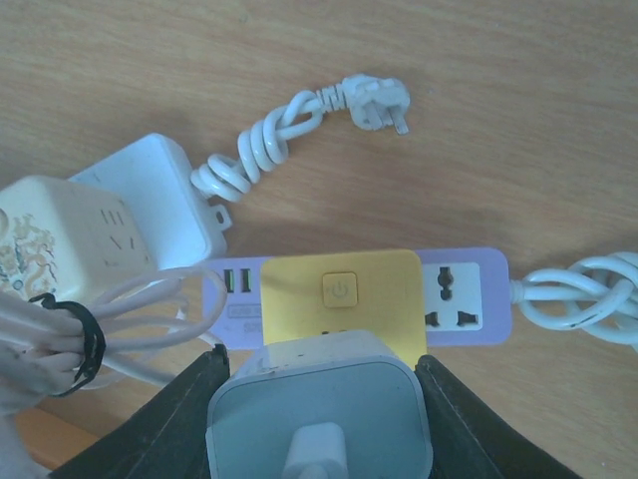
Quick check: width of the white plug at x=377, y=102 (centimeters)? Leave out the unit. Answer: 3.5
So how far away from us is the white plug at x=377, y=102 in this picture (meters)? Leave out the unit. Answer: 0.211
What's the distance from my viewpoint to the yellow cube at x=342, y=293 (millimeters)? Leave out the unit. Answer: 139
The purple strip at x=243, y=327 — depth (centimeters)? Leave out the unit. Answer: 20.5
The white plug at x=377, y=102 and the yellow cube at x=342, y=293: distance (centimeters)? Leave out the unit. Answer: 12.0
